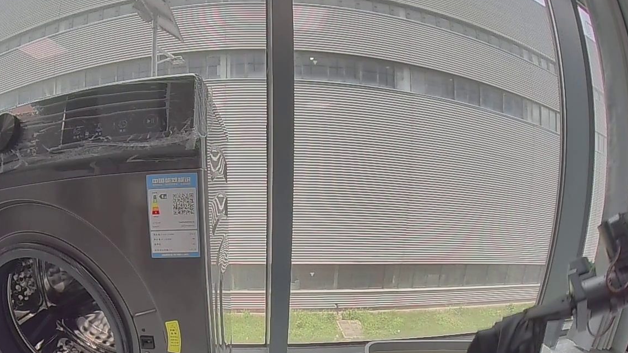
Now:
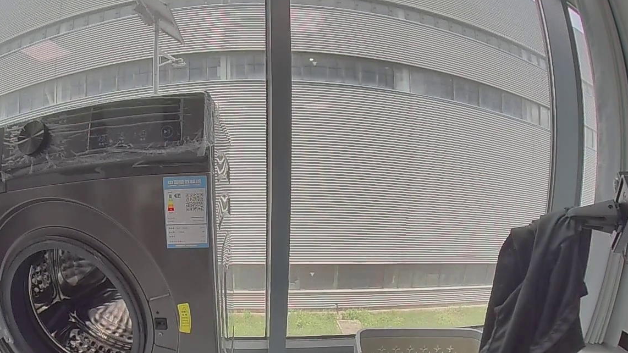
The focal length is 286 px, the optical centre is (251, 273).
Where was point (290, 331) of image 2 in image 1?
[291, 336]
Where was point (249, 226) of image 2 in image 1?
[249, 223]
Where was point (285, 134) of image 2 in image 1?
[286, 133]
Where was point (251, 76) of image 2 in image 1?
[251, 75]
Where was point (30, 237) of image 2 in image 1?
[3, 243]
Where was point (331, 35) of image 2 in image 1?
[332, 33]
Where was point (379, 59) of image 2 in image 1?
[380, 58]
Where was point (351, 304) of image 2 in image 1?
[352, 304]
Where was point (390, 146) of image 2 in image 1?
[397, 144]
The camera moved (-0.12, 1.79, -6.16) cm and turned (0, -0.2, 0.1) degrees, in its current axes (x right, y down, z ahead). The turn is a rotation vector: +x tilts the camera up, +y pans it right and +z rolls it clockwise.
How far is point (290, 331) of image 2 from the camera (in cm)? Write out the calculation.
In image 1: (291, 336)
Lens distortion: small
Without the rotation = (291, 336) rotated by (0, 0.2, -0.1) degrees = (292, 336)
Parallax in y = 336 - 331 = 5 px, too small to triangulate
Depth by eye ~ 123.3 cm
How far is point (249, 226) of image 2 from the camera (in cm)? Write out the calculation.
In image 1: (249, 223)
Lens distortion: small
Without the rotation = (249, 223) rotated by (0, 0.2, -0.1) degrees = (250, 223)
Parallax in y = 223 - 226 = -3 px, too small to triangulate
Depth by eye ~ 107.1 cm
